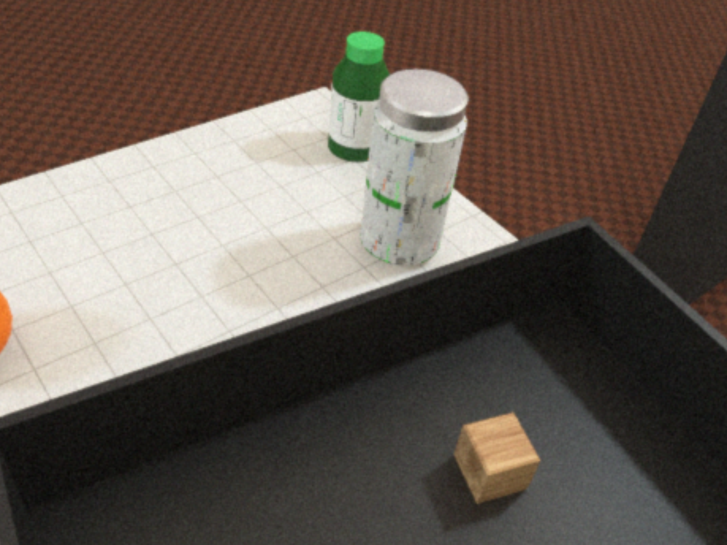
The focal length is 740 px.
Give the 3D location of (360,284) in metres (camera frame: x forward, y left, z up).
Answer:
(0.536, 0.002, -0.008)

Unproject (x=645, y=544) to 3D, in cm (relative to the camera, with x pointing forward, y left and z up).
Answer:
(40.9, -15.5, -14.9)

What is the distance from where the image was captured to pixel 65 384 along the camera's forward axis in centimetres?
45.3

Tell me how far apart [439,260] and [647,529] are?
0.234 m

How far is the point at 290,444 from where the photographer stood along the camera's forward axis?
434mm

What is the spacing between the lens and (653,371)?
476mm

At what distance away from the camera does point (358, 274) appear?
54.3 cm

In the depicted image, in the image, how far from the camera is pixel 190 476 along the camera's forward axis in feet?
1.359

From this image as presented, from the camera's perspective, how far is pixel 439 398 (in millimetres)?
466

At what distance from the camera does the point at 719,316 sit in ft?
5.838

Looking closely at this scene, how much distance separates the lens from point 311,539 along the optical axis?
39.5 centimetres

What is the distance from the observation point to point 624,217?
2.023m

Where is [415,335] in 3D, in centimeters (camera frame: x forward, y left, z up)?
(47.2, -3.3, -4.0)

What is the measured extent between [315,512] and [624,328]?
23.4 cm
